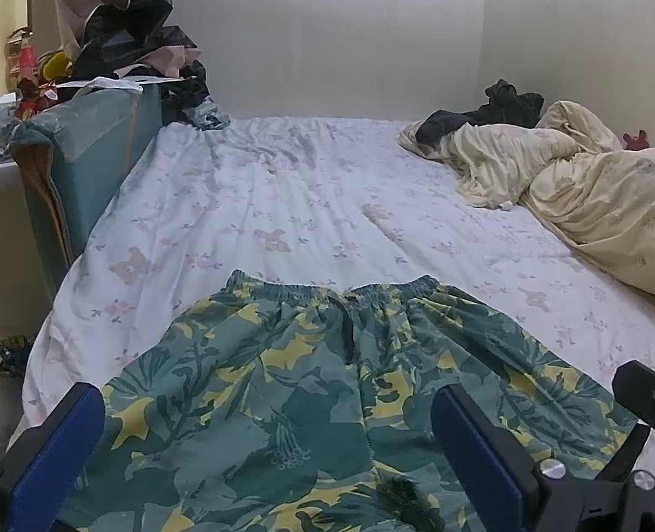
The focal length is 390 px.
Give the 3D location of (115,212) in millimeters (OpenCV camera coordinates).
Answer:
(-348, -93, 564)

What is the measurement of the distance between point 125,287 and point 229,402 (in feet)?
0.747

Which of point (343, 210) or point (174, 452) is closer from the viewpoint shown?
point (174, 452)

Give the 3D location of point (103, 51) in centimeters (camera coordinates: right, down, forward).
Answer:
(-57.8, -59.5, 79.6)

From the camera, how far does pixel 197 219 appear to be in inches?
24.23

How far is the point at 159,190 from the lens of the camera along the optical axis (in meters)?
0.687

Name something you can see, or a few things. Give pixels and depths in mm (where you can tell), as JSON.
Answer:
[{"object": "crumpled cream duvet", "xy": [641, 211]}, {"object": "teal sofa", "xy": [83, 155], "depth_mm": 448}, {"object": "white floral sheet", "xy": [328, 200], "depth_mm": 778}]

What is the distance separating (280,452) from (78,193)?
0.423 meters

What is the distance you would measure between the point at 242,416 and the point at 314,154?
0.884 meters

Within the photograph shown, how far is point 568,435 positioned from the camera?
0.327 meters

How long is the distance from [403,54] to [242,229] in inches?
56.02

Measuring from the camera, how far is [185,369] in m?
0.323

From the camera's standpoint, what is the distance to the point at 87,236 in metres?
0.480

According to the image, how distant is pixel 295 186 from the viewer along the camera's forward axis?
0.825 metres

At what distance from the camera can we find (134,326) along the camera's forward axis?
1.279ft

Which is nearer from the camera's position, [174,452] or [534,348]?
[174,452]

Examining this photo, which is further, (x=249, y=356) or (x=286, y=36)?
(x=286, y=36)

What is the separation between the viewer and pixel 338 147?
1.172m
